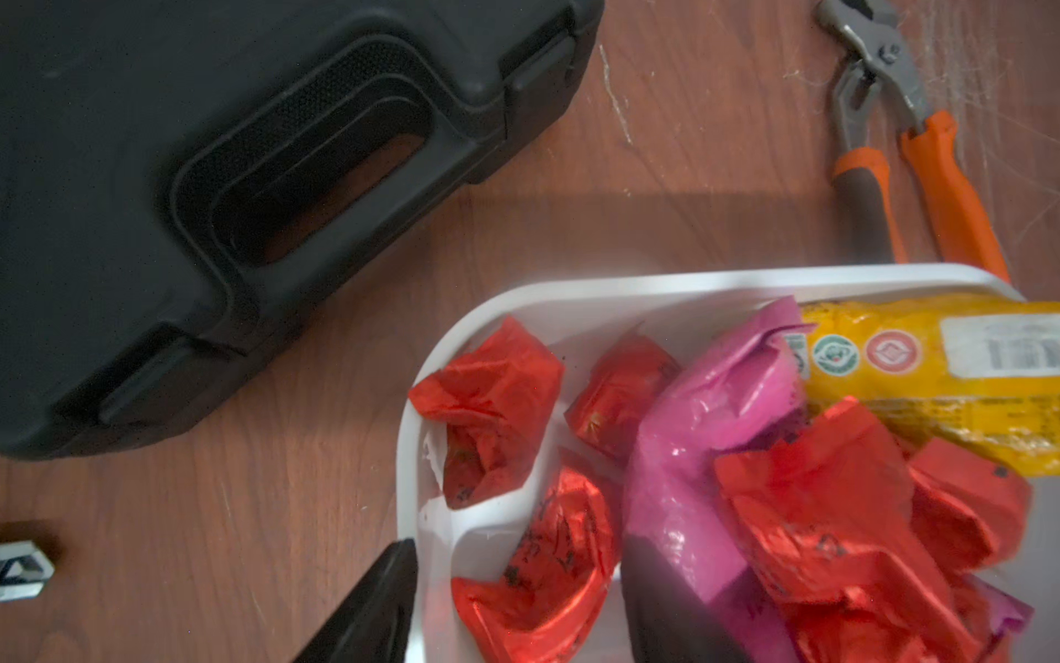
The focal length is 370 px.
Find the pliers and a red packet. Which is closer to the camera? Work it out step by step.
Pliers: pixel (881, 67), depth ≈ 20.9 cm
Red packet: pixel (491, 394), depth ≈ 10.3 cm
Depths: 10.3 < 20.9
Answer: red packet
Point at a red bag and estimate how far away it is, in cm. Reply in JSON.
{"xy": [528, 615], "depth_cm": 14.0}
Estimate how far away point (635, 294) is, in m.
0.125
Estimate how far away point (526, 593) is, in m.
0.148
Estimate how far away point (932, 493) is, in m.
0.115
